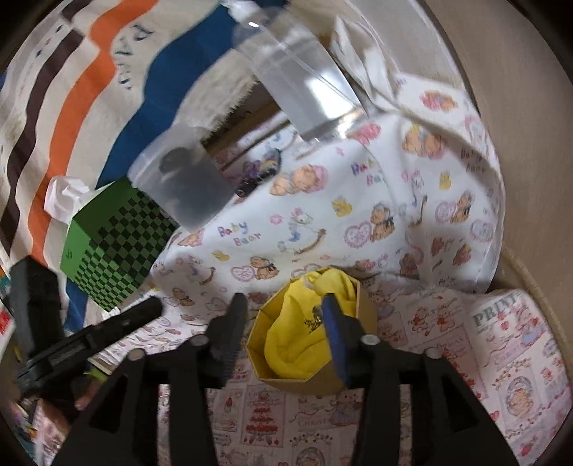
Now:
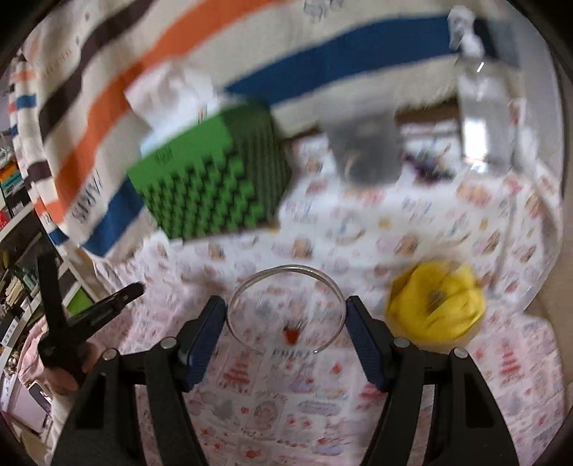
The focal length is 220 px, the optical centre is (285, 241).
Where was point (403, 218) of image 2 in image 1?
[230, 246]
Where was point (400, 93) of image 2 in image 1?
[202, 113]
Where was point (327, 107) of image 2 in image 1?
[132, 176]
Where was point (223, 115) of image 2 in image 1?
[77, 218]
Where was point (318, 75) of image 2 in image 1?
[148, 136]
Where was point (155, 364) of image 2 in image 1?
on the gripper
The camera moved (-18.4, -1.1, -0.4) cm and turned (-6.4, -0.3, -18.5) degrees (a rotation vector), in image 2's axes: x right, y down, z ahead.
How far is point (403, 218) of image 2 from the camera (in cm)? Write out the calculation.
Same point in image 1: (230, 246)
Lens distortion: too large to triangulate
Depth ≈ 22.7 cm
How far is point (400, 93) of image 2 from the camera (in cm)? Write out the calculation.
Same point in image 1: (202, 113)
Lens distortion: too large to triangulate
Depth ≈ 19.9 cm
